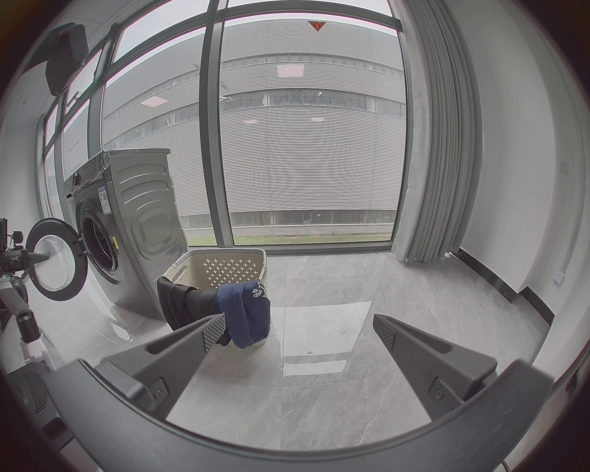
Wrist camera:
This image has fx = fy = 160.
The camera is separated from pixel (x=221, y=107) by 34.8 inches.
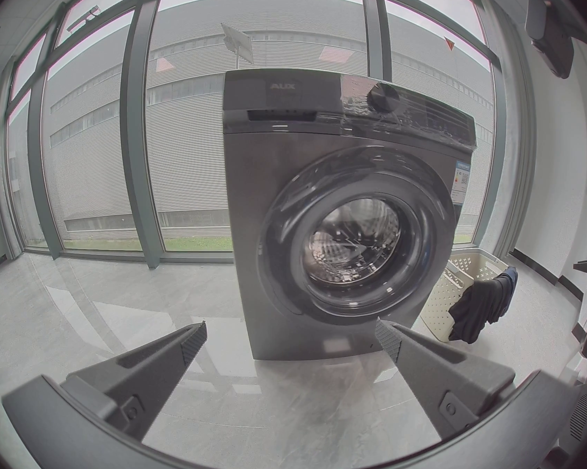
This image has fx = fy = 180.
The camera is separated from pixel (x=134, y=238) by 43.4 inches.
